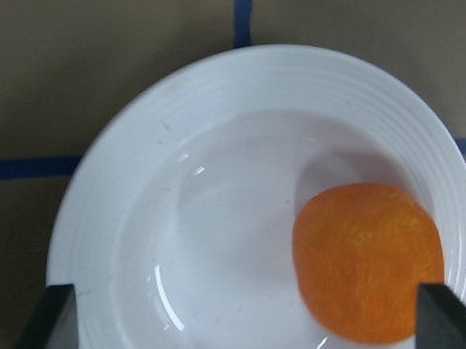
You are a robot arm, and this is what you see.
Query: Turning the photo upside down by spinning it 180 degrees, on which side would the orange at column 367, row 242 appear, left or right?
Result: left
Query: Should a centred tool travel away from or towards the right side of the frame to grab the orange at column 367, row 242?
Result: towards
